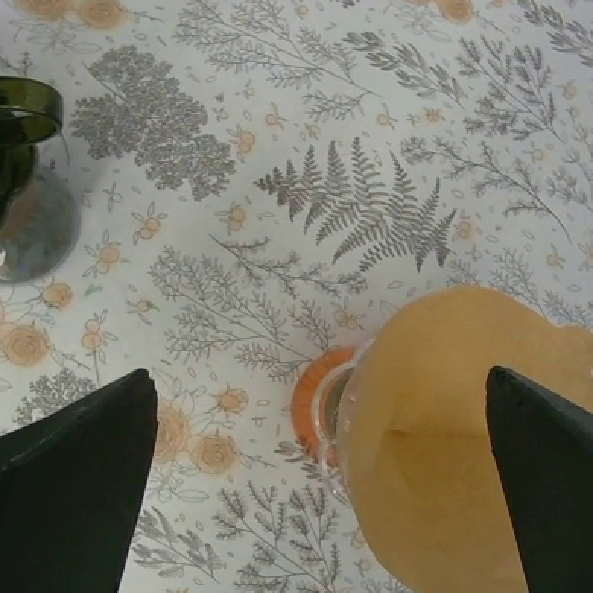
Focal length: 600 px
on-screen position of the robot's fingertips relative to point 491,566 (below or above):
above
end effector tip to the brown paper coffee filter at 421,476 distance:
5 in
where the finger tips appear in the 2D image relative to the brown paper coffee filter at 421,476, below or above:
above
